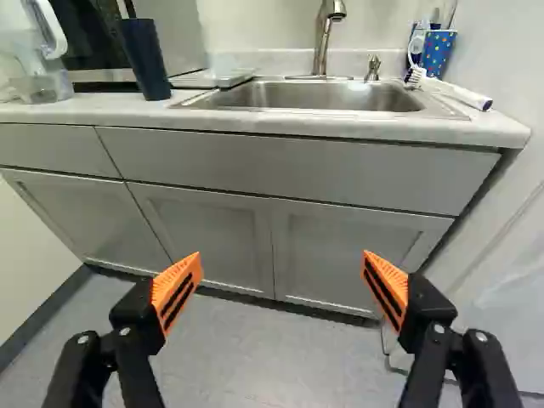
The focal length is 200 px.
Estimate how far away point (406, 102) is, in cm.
54.9
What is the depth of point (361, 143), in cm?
40.2
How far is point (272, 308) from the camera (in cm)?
94.4
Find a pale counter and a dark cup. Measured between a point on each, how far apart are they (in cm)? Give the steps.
Pale counter: at (93, 115), depth: about 48.5 cm
Dark cup: at (144, 59), depth: about 47.4 cm
Gap across the image: about 18.4 cm
Depth gap = 48.5 - 47.4 = 1.1 cm
Distance = sqrt(gap across the image^2 + depth gap^2) = sqrt(18.4^2 + 1.1^2) = 18.4 cm
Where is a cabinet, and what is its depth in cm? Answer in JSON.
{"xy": [203, 230], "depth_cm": 69.2}
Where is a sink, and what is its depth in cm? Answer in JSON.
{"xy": [314, 95], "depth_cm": 77.5}
